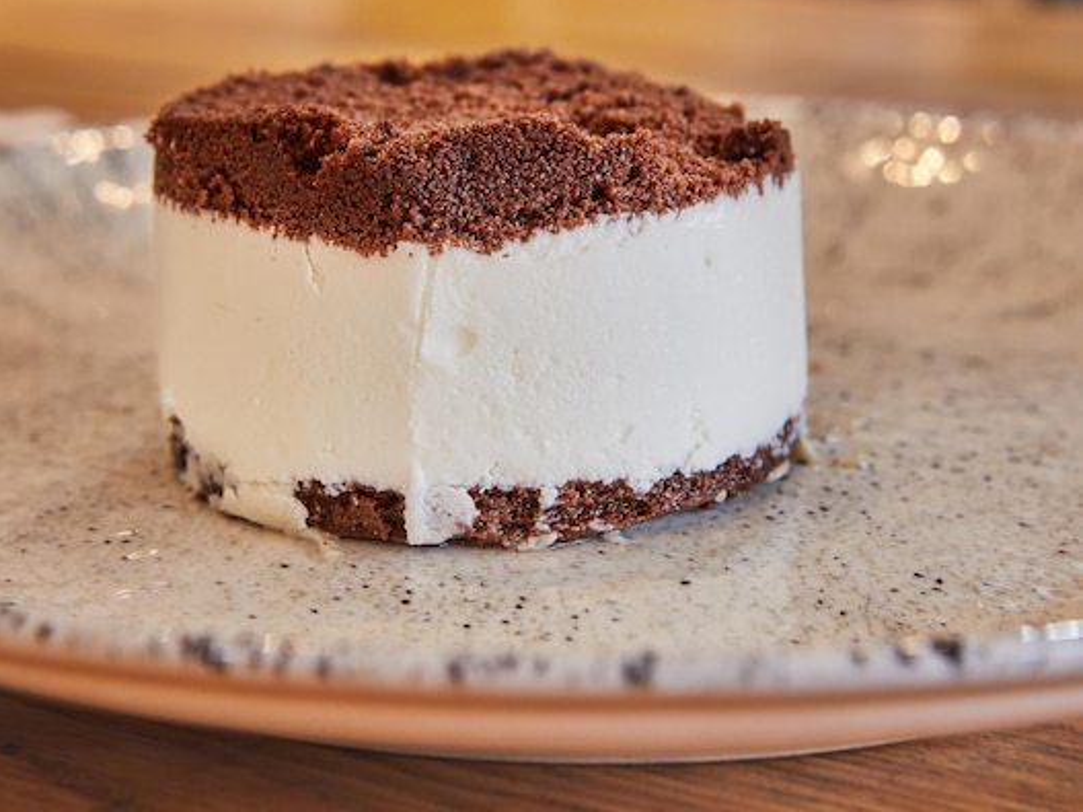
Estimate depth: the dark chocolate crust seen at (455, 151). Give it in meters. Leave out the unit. 0.286
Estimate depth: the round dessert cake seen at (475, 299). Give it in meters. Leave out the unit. 0.290
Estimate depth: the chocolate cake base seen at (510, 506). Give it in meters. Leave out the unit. 0.299
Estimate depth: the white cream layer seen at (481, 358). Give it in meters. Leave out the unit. 0.293
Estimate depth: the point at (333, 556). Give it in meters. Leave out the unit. 0.297
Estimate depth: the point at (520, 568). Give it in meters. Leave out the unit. 0.295
